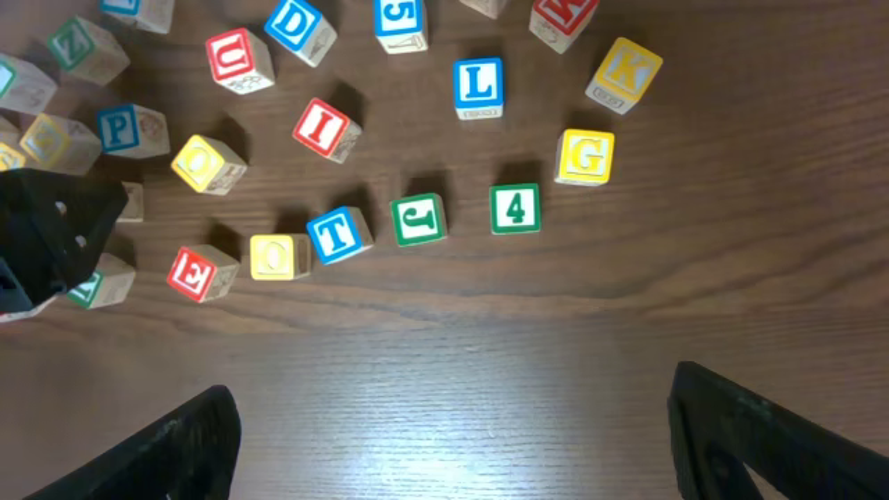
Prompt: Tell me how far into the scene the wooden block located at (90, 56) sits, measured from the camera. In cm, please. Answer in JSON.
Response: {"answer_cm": 31.3}

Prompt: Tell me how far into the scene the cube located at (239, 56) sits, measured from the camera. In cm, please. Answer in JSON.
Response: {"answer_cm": 29.9}

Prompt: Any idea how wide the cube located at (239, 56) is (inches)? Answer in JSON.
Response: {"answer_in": 1.5}

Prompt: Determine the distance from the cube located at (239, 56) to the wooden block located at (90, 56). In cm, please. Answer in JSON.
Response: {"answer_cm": 11.2}

